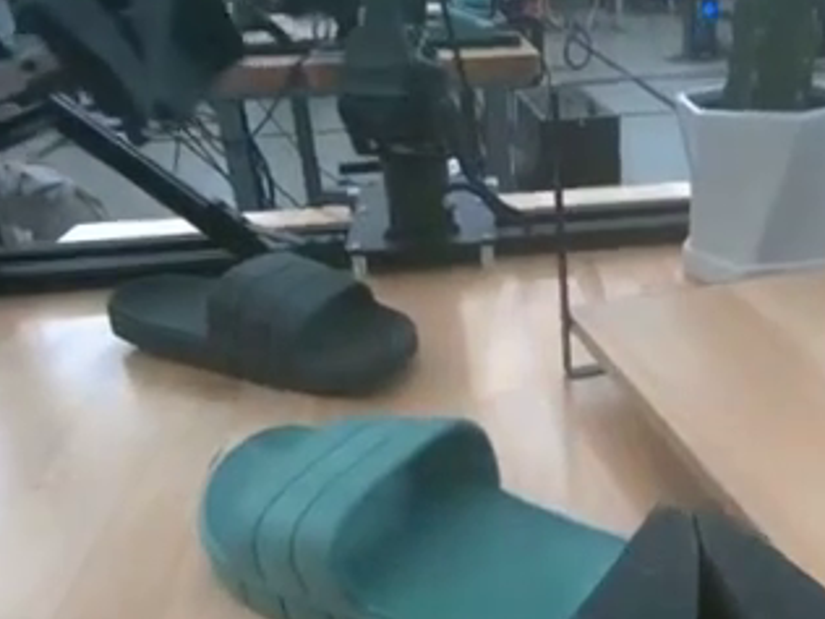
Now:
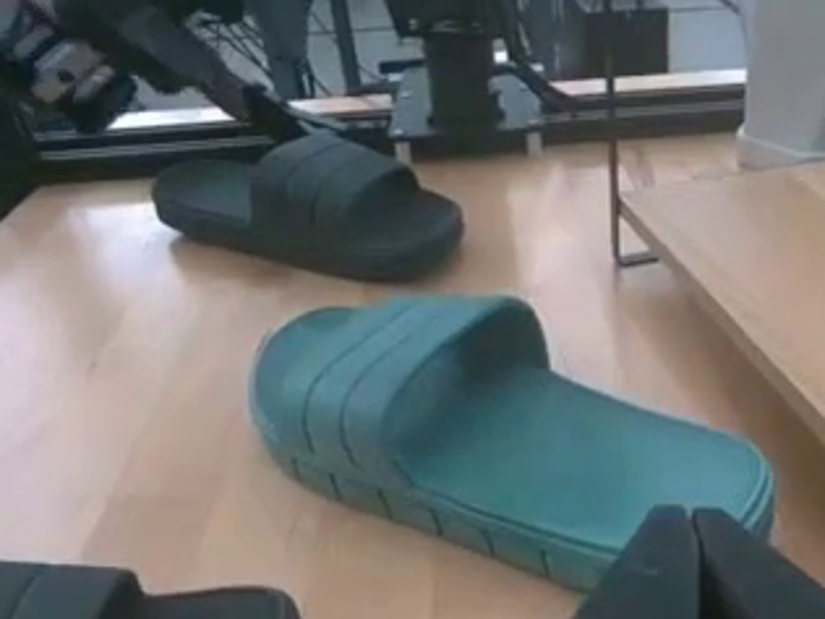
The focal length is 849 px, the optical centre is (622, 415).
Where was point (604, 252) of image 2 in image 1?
[555, 364]
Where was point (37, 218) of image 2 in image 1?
out of view
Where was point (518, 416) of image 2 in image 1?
[467, 535]
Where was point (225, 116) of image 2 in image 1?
[185, 228]
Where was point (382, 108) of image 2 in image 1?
[340, 221]
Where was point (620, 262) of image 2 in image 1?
[570, 374]
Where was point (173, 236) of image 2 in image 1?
[127, 349]
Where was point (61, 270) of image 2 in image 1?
[10, 384]
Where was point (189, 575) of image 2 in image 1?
out of view
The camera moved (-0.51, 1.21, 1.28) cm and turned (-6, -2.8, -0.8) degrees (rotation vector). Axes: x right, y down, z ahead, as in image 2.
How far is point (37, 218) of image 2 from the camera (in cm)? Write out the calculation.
Match in image 1: out of view, so can't triangulate
Estimated depth ≈ 63.5 cm
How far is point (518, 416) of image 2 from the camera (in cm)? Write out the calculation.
Match in image 1: (467, 535)
Lens distortion: small
With the camera's turn undone = (467, 535) rotated by (6, 2.8, 0.8) degrees = (510, 443)
Parallax in y = 443 - 416 = 27 px
Pixels from centre = 443 - 415 = 28 px
Depth = (focal length * move down - pixels from centre * move ahead) / parallax = (849 * 1.21 - 28 * 1.28) / 27 = (1027.29 - 35.84) / 27 = 991.45 / 27 = 36.7 cm
